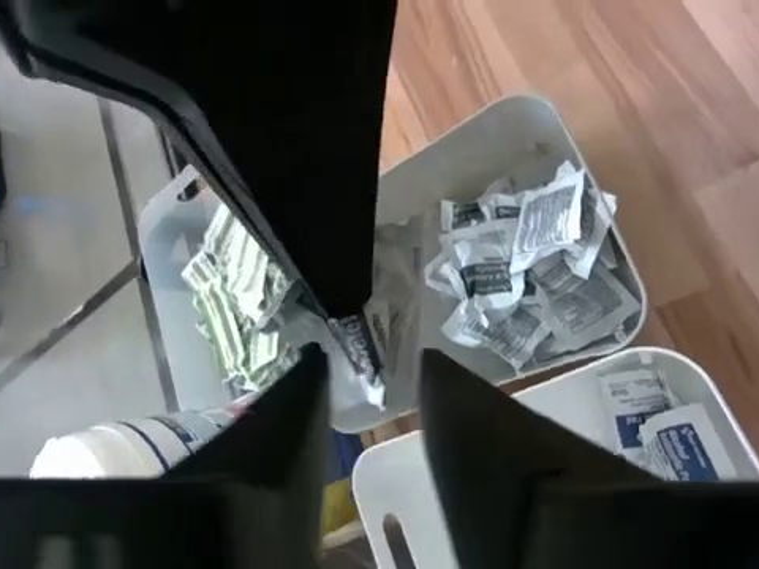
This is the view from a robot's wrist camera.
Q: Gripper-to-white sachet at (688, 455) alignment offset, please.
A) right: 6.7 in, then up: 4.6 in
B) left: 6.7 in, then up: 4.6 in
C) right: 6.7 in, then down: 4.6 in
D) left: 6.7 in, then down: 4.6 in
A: C
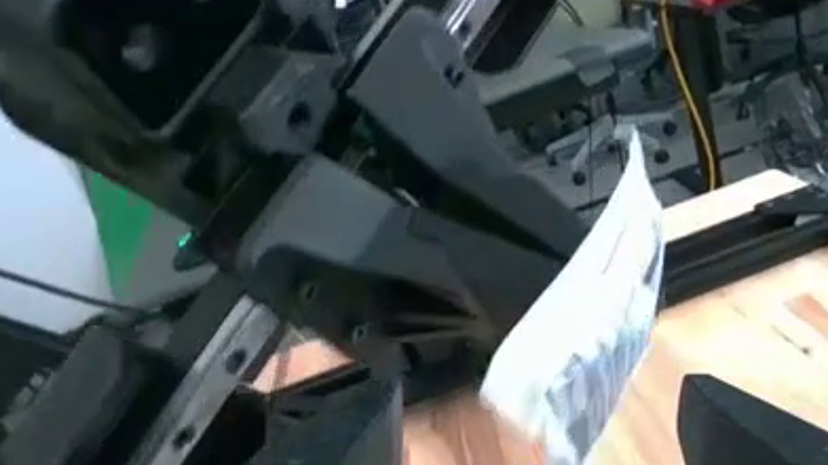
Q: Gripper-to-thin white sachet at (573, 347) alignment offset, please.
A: Right: 0.1 in, then up: 0.3 in.
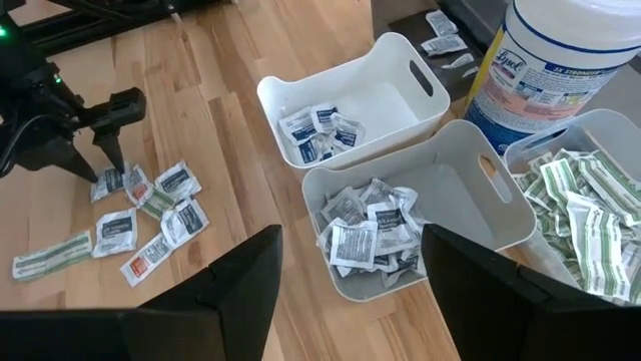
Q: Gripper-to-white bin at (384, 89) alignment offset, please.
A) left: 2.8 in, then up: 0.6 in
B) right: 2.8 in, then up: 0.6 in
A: B
